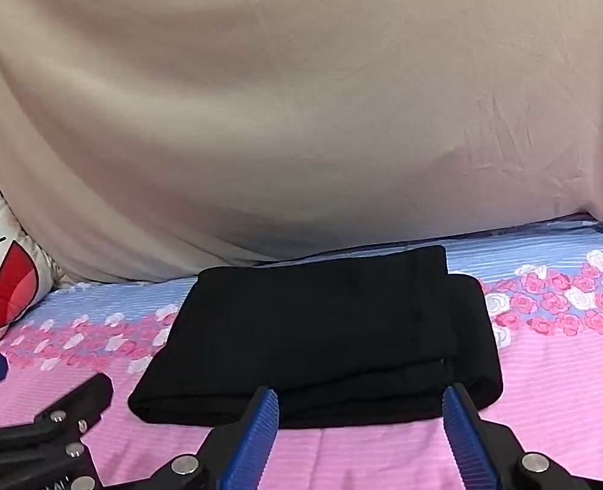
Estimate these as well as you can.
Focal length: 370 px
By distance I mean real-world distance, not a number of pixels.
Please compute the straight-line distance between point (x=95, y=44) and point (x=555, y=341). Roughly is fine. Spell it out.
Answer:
fifty-seven centimetres
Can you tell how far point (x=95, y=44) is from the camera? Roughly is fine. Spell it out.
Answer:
thirty-three centimetres
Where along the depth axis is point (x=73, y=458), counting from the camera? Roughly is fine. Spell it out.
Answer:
nine centimetres
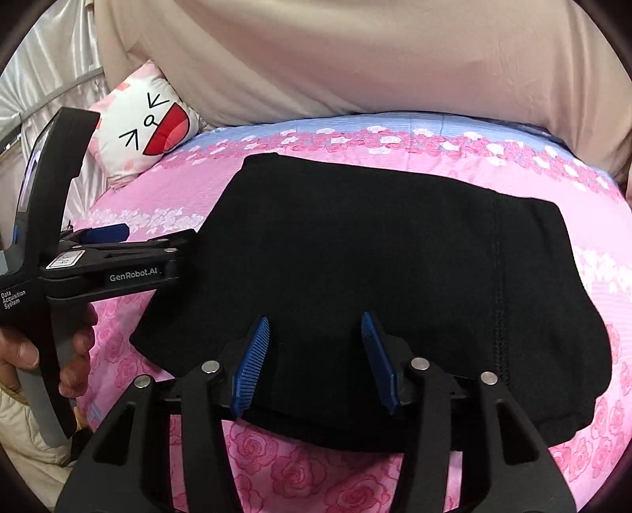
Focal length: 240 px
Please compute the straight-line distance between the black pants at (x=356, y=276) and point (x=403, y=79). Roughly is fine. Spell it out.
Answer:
forty-one centimetres
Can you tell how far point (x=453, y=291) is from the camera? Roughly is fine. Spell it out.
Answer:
eleven centimetres
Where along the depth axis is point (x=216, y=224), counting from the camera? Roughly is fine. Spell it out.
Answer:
nineteen centimetres
